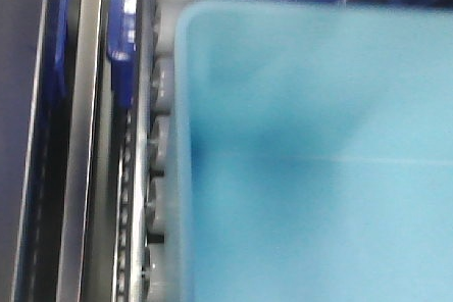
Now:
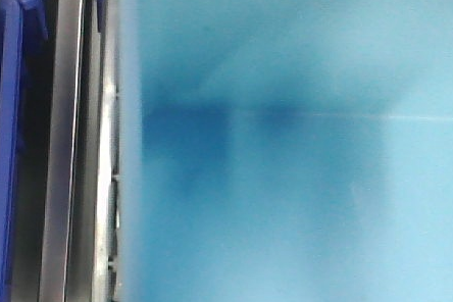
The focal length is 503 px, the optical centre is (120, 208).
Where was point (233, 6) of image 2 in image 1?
[243, 76]
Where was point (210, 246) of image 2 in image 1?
[225, 259]
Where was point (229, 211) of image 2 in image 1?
[240, 232]
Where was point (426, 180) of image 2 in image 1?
[396, 210]
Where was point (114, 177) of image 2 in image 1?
[149, 203]
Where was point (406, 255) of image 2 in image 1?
[382, 269]
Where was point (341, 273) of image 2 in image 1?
[330, 282]
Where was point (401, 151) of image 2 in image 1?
[376, 188]
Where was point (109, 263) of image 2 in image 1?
[146, 270]
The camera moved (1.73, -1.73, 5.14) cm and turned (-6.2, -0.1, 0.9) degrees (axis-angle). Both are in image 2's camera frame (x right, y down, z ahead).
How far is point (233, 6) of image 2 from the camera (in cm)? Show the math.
Same point in image 1: (243, 76)
Lens distortion: small
Without the rotation = (243, 76) rotated by (6.2, 0.1, -0.9) degrees = (246, 14)
Parallax in x = 246 - 233 = 13 px
Pixels from centre = 246 - 120 = 126 px
Depth = (focal length * move right - pixels from centre * move ahead) / parallax = (503 * 1.73 - 126 * 5.14) / 13 = (870.19 - 647.64) / 13 = 222.55 / 13 = 17.1 cm
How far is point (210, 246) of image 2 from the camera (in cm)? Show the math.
Same point in image 1: (225, 259)
Lens distortion: small
Without the rotation = (225, 259) rotated by (6.2, 0.1, -0.9) degrees = (226, 203)
Parallax in y = 203 - 246 = -43 px
Pixels from centre = 203 - 208 = -5 px
Depth = (focal length * move down - pixels from centre * move ahead) / parallax = (503 * (-1.73) - (-5) * 5.14) / (-43) = (-870.19 - (-25.7)) / (-43) = -844.49 / (-43) = 19.6 cm
